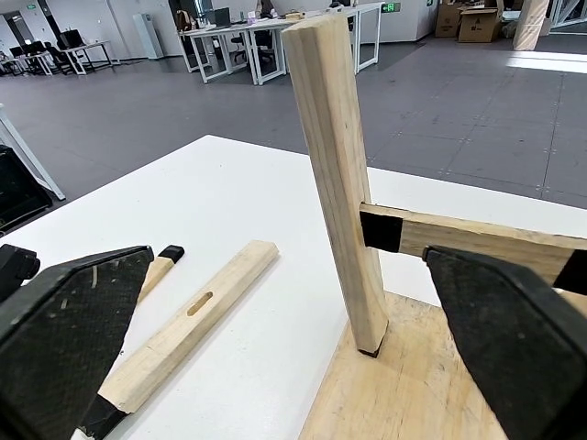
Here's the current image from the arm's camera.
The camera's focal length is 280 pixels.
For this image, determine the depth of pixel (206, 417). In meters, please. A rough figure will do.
0.23 meters

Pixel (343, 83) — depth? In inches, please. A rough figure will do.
5 inches

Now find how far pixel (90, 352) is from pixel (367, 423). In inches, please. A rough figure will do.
7 inches

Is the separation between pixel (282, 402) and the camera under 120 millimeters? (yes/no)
No

